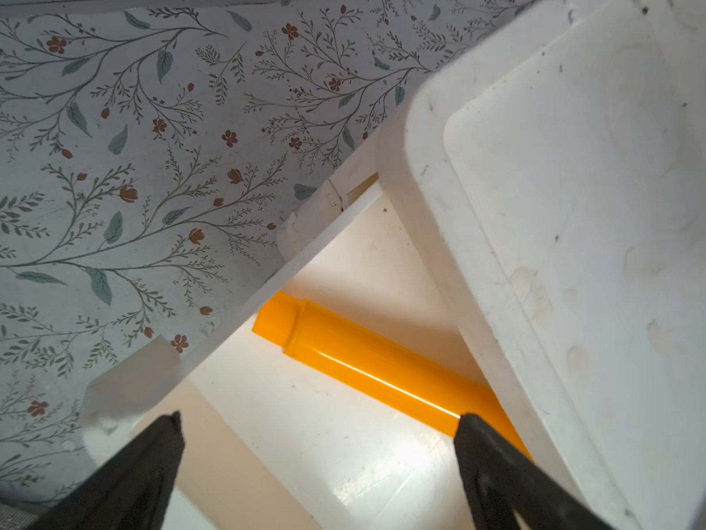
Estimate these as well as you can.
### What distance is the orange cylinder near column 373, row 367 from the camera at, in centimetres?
16.4 centimetres

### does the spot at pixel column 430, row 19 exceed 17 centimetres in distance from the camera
yep

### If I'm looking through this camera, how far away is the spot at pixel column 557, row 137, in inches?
5.2 inches

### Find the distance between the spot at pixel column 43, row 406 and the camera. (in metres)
0.247 metres

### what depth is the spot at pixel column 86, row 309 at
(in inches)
10.3 inches

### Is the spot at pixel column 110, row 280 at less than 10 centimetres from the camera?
nope

